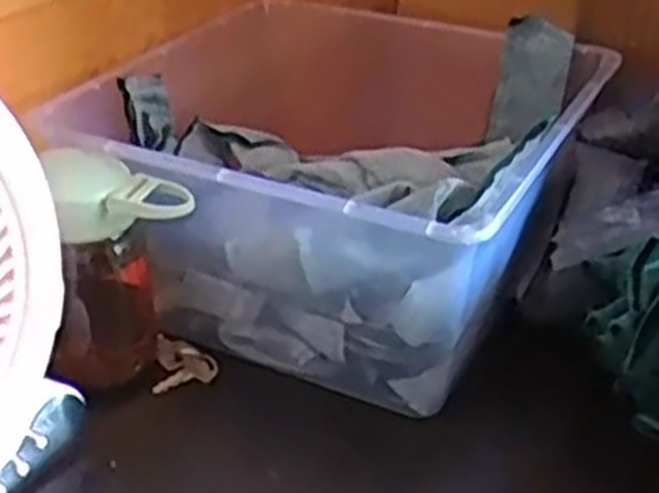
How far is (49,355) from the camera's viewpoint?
508 mm

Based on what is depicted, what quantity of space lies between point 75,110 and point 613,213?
0.337 m

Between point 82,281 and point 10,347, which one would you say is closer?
point 10,347

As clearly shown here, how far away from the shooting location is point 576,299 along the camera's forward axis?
580 millimetres

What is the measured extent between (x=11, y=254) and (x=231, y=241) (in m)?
0.128

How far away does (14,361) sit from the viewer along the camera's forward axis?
0.491m

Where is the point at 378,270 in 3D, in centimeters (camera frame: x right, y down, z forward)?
(2.6, 1.3, 52.1)

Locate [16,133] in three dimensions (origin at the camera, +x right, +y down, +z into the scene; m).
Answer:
(-0.155, -0.056, 0.472)

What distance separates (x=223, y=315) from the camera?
598 mm

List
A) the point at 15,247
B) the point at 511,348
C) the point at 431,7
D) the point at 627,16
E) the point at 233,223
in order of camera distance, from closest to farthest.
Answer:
the point at 15,247
the point at 233,223
the point at 511,348
the point at 627,16
the point at 431,7

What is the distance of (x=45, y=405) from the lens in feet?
1.674

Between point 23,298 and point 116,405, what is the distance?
101mm

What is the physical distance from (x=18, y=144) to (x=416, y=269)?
0.702 feet

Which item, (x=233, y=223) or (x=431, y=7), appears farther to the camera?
(x=431, y=7)

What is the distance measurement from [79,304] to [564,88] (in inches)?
15.30

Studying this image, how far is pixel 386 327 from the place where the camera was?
1.759 ft

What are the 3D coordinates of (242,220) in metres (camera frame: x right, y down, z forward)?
(-0.049, -0.014, 0.536)

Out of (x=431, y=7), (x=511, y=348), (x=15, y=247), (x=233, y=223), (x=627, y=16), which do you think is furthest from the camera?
(x=431, y=7)

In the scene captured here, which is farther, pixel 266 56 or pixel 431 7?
pixel 431 7

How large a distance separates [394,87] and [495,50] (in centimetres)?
11.3

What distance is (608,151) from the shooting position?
60.7cm

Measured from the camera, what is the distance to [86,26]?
65.3 centimetres

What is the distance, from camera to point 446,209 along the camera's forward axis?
546 mm
